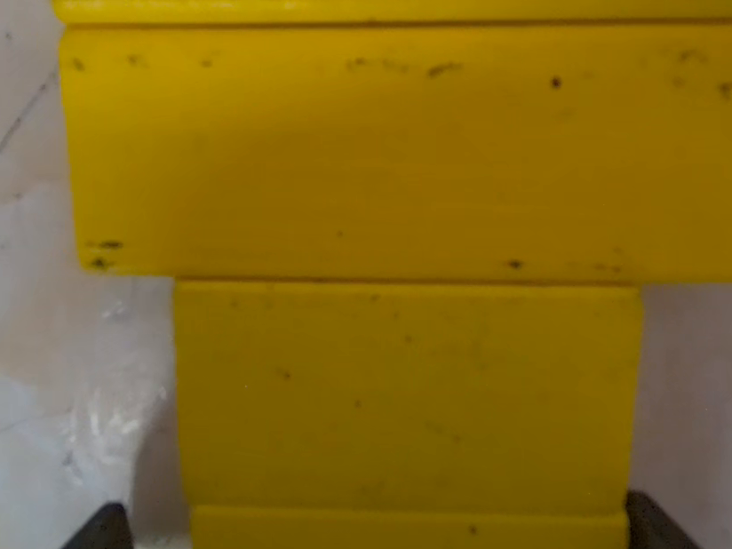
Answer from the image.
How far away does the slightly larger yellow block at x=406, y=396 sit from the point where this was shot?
8.1 cm
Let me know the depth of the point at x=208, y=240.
7.5 cm
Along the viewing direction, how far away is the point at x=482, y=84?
7.0 cm
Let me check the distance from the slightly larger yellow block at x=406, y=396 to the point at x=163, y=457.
4.6 cm
